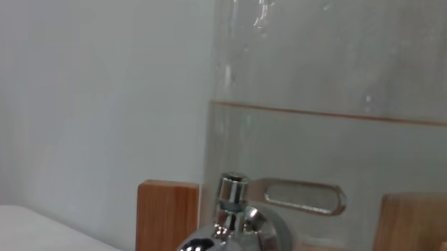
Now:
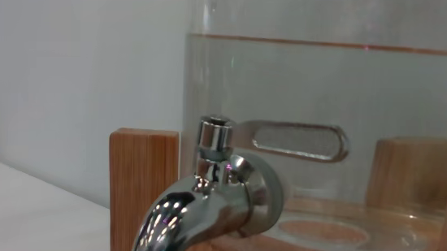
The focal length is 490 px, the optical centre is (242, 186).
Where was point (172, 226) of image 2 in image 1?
out of view
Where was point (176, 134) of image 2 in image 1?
[197, 186]
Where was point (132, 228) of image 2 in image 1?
out of view
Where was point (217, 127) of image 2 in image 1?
[234, 183]
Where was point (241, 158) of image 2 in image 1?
[255, 210]
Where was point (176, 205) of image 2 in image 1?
[198, 249]
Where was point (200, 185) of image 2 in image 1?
[219, 232]
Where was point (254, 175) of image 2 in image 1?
[266, 224]
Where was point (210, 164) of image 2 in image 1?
[228, 214]
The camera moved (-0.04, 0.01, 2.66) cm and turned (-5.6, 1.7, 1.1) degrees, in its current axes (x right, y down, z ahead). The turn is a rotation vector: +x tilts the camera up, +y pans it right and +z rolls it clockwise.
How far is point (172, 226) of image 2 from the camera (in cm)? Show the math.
In image 1: out of view, so can't triangulate
Depth ≈ 16.6 cm
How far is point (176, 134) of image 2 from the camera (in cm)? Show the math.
In image 1: (197, 186)
Lens distortion: small
Corrected for the turn = (197, 186) rotated by (5.6, -1.7, -1.1) degrees = (182, 139)
Parallax in x = 182 - 176 = 6 px, too small to triangulate
Depth ≈ 25.2 cm
